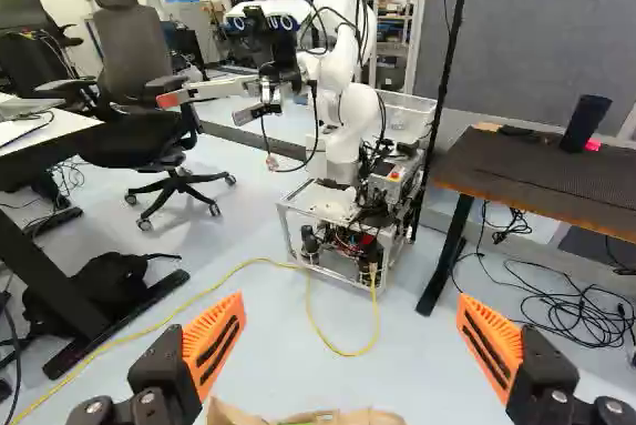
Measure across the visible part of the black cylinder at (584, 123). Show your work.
Real span ≈ 7.9 cm
Endpoints: (571, 117), (595, 129)
Span in the image = sqrt((595 - 571)^2 + (129 - 117)^2) = 27 px
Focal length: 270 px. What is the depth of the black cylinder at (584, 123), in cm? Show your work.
Distance = focal length * real span / span in the image = 270 * 7.9 / 27 = 79.0 cm
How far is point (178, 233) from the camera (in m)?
1.559
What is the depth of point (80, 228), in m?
1.606
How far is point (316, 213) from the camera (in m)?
0.988
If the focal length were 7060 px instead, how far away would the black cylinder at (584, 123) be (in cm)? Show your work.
Distance = focal length * real span / span in the image = 7060 * 7.9 / 27 = 2065.7 cm
